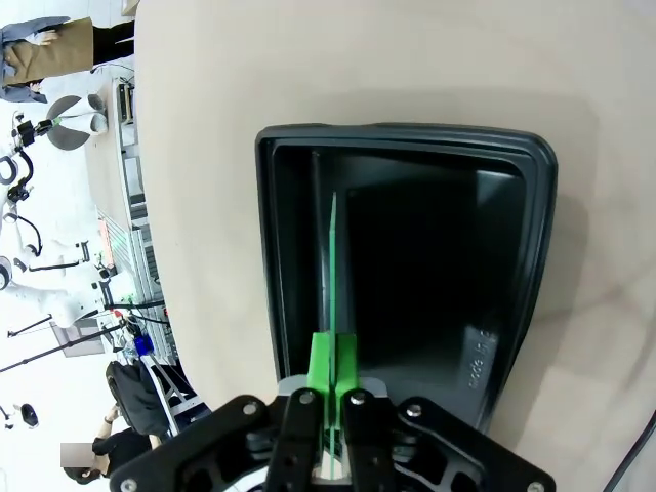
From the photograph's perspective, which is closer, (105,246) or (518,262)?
(518,262)

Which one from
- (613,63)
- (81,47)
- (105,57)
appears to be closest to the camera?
(613,63)

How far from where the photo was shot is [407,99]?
143 millimetres

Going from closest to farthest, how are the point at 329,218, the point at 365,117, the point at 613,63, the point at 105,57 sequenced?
the point at 613,63 < the point at 365,117 < the point at 329,218 < the point at 105,57

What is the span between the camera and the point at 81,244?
75.73 inches

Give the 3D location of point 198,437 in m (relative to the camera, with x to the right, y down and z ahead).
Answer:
(-0.038, 0.054, 0.096)

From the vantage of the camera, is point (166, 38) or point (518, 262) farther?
point (166, 38)

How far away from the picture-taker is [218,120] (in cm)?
26.0

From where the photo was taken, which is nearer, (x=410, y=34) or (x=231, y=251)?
(x=410, y=34)

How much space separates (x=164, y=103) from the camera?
0.339 meters

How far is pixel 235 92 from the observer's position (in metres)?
0.236

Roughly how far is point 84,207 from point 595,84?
298.5 centimetres

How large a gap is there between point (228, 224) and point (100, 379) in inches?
111.37

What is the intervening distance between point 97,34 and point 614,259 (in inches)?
103.12

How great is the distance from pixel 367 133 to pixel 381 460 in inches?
4.19

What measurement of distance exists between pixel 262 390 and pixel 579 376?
0.284 meters

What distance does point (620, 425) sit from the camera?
102 mm

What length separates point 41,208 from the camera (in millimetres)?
2118

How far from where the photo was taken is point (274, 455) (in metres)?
0.090

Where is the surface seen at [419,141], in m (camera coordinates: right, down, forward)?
(0.031, -0.038, 0.114)

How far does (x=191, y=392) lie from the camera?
1.821 m

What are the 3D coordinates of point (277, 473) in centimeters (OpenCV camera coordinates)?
(-1.3, 5.6, 8.3)

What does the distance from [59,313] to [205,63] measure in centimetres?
138.2
